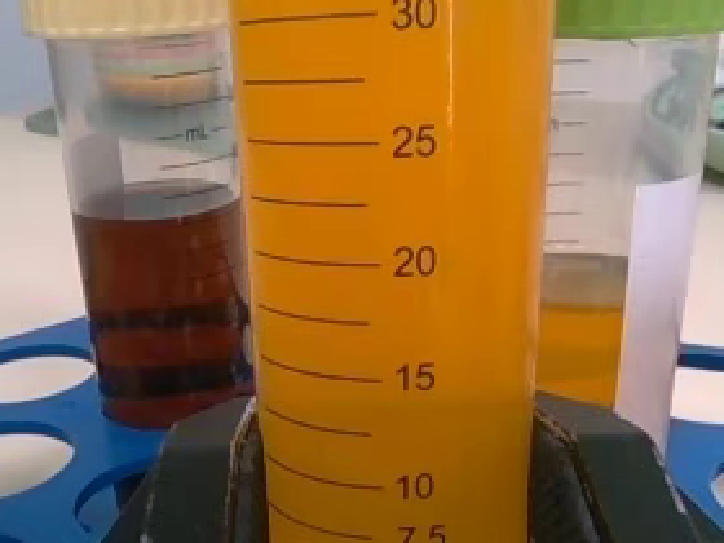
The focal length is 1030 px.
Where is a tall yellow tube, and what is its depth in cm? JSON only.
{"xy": [386, 190], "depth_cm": 8.2}
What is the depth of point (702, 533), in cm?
7.6
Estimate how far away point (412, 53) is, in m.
0.078
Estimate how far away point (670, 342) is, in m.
0.138
